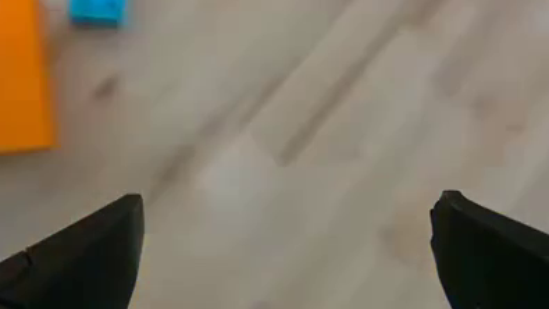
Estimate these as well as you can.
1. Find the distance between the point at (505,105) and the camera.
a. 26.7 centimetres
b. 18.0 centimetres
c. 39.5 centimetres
c
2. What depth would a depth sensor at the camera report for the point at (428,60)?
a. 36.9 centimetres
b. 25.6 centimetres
a
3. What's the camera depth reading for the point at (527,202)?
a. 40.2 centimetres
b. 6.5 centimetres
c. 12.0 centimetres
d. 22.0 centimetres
a
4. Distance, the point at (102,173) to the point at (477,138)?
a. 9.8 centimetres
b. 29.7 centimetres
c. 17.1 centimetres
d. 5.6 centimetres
b
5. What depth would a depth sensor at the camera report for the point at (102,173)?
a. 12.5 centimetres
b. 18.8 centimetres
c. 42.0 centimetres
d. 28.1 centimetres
d
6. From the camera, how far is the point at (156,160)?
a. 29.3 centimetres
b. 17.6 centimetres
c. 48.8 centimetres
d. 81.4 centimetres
a
